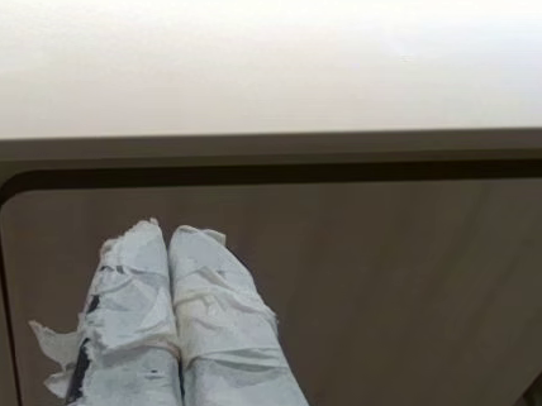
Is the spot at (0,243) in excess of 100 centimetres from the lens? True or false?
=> False
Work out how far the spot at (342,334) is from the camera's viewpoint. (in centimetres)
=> 62.6 centimetres
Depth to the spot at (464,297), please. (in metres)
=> 0.615 metres
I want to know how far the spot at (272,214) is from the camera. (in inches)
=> 20.1 inches
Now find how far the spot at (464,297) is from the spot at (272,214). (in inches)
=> 7.0 inches
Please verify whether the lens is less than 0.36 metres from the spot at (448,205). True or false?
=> False
